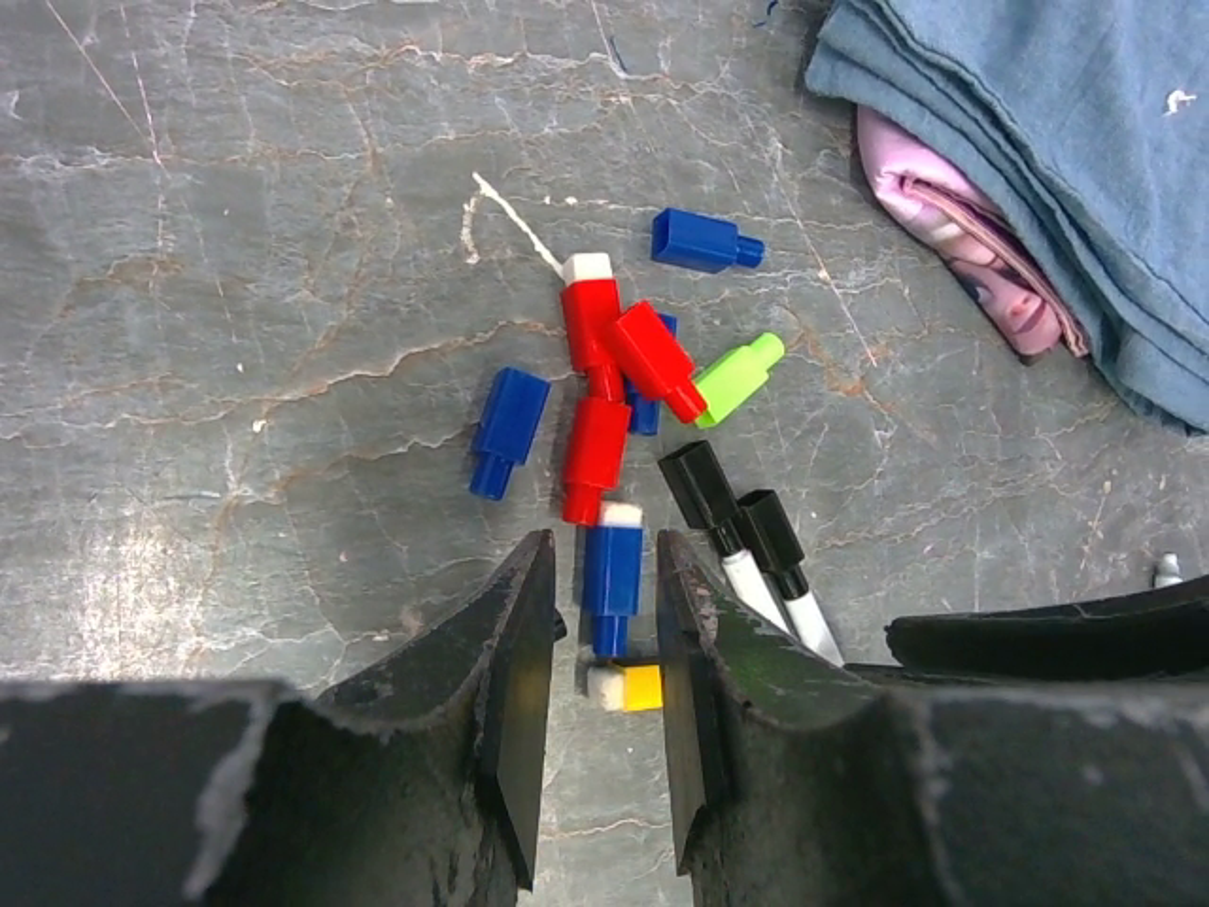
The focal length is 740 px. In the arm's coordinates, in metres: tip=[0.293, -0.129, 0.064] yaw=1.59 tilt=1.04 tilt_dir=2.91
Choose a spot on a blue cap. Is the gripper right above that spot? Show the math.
Blue cap: pixel (518, 395)
Spot straight below the gripper: (528, 545)
Offset right in the picture ≈ -0.007 m
Offset up in the picture ≈ 0.038 m
Picture right, in the arm's axes = (cos(yaw), sin(yaw)) = (cos(1.59), sin(1.59)) = (-0.019, 1.000)
Picture up, in the arm's axes = (-sin(yaw), cos(yaw)) = (-1.000, -0.019)
Move = offset right × picture right + offset up × picture up = -0.007 × (-0.019, 1.000) + 0.038 × (-1.000, -0.019) = (-0.038, -0.008) m
Target = tip + move = (0.293, -0.129) + (-0.038, -0.008) = (0.255, -0.137) m
Length of the move = √((-0.038)² + (-0.008)²) = 0.039 m
Lined up (within 0.02 m)? 0.039 ≥ 0.02, so no
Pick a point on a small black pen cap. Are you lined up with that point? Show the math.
Small black pen cap: pixel (694, 477)
Spot straight below the gripper: (528, 545)
Offset right in the picture ≈ 0.043 m
Offset up in the picture ≈ 0.018 m
Picture right, in the arm's axes = (cos(yaw), sin(yaw)) = (cos(1.59), sin(1.59)) = (-0.019, 1.000)
Picture up, in the arm's axes = (-sin(yaw), cos(yaw)) = (-1.000, -0.019)
Move = offset right × picture right + offset up × picture up = 0.043 × (-0.019, 1.000) + 0.018 × (-1.000, -0.019) = (-0.019, 0.043) m
Target = tip + move = (0.293, -0.129) + (-0.019, 0.043) = (0.274, -0.086) m
Length of the move = √((-0.019)² + 0.043²) = 0.047 m
Lined up (within 0.02 m)? 0.047 ≥ 0.02, so no
